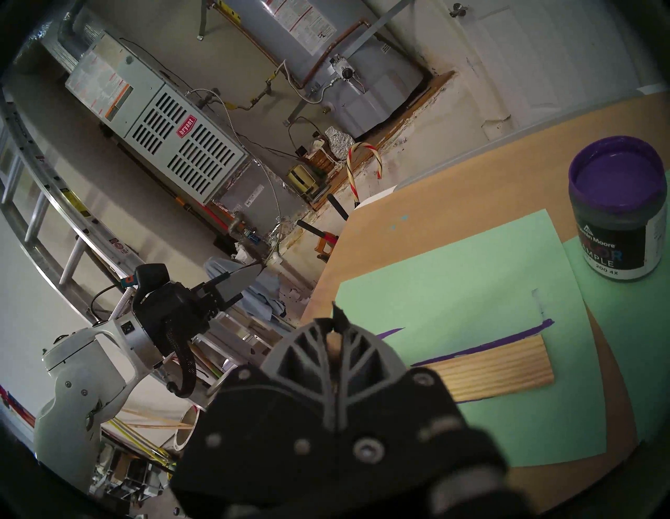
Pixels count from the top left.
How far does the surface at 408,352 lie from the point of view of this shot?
0.23 meters from the camera.

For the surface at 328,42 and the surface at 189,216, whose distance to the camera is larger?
Probably the surface at 189,216.

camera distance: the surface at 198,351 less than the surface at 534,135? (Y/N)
N.

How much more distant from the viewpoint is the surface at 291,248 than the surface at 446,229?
The surface at 291,248 is farther by 1.14 meters.

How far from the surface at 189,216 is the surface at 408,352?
About 1.76 meters, straight-line.

